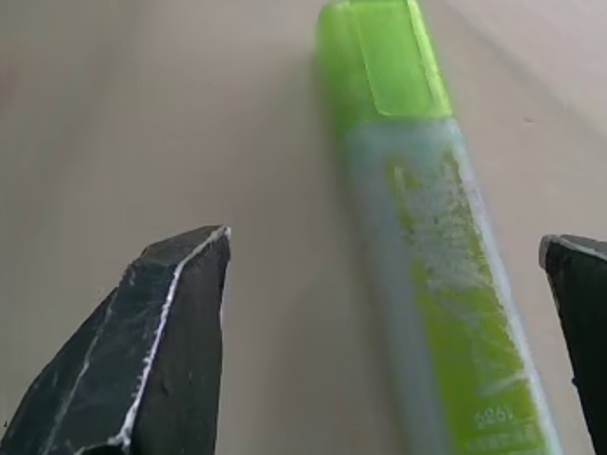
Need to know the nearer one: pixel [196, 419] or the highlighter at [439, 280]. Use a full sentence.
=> From the camera's viewpoint, the closer of pixel [196, 419] and the highlighter at [439, 280] is pixel [196, 419].
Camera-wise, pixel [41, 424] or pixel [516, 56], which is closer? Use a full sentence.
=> Between pixel [41, 424] and pixel [516, 56], the one that comes first in depth is pixel [41, 424].
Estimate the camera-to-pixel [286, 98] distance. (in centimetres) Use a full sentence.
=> The estimated depth of pixel [286, 98] from the camera is 14.8 centimetres.
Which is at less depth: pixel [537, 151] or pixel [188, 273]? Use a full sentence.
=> Between pixel [537, 151] and pixel [188, 273], the one more in the foreground is pixel [188, 273].
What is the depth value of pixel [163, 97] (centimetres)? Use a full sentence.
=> In camera coordinates, pixel [163, 97] has a depth of 14.4 centimetres.
